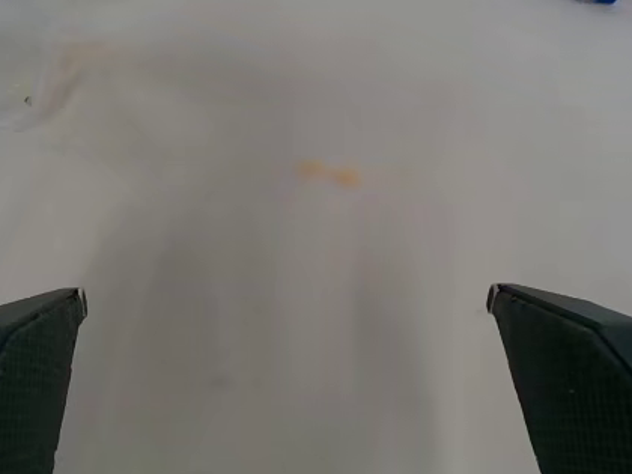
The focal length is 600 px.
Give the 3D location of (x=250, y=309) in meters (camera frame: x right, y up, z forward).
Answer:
(-0.020, -0.021, 0.175)

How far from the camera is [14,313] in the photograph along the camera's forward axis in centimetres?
7.7

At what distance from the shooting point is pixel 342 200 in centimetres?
22.3

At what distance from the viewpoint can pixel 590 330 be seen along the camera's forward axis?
78 millimetres

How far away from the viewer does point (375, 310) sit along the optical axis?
0.18 metres

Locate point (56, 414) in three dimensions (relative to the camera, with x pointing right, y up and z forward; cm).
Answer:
(-3.8, -2.6, 8.3)

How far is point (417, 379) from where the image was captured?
0.534 feet

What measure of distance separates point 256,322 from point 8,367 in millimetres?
106

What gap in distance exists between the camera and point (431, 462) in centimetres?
14.3

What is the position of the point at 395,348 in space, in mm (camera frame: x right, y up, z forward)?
(22, -32, 171)

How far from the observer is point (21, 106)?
239 mm

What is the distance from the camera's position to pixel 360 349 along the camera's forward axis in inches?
6.67

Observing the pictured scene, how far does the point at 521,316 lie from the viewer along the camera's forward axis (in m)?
0.10
